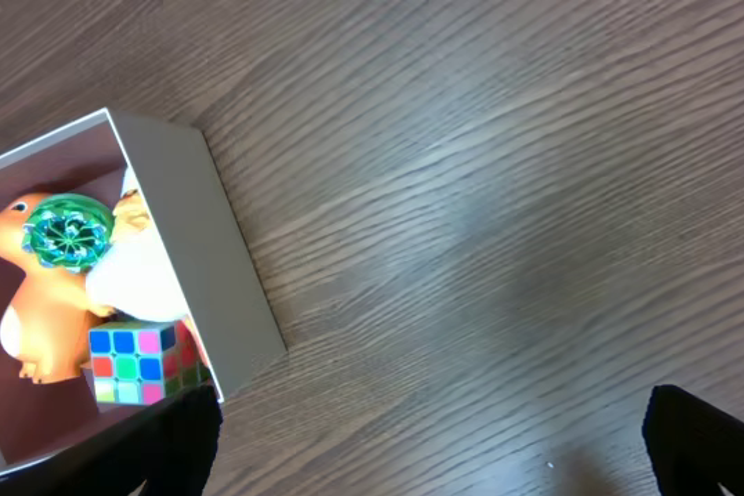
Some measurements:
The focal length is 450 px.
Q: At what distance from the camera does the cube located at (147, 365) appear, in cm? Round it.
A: Roughly 32 cm.
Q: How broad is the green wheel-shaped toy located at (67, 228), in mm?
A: 58 mm
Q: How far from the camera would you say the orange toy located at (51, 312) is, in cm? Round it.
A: Roughly 32 cm from the viewpoint.
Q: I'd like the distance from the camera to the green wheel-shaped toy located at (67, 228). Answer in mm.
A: About 305 mm.
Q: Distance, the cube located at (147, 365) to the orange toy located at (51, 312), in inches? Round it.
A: Close to 3 in.
